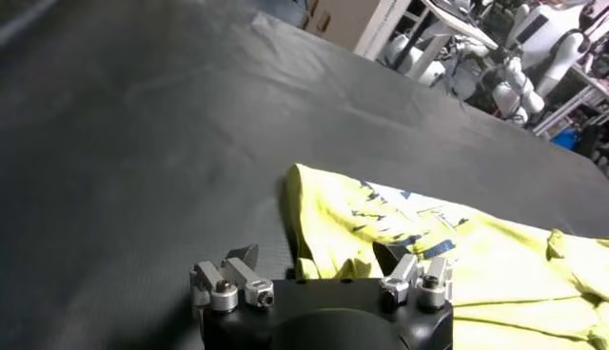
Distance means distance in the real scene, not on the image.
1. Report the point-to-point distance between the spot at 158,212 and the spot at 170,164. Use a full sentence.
In the real scene, the spot at 158,212 and the spot at 170,164 are separated by 0.049 m, point to point.
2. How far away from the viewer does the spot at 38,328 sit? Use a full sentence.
The spot at 38,328 has a depth from the camera of 0.161 m.
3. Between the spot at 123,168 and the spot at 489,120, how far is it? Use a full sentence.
The distance separating the spot at 489,120 and the spot at 123,168 is roughly 0.733 m.
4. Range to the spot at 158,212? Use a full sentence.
The z-distance from the camera to the spot at 158,212 is 0.229 m.
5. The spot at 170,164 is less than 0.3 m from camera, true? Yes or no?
Yes
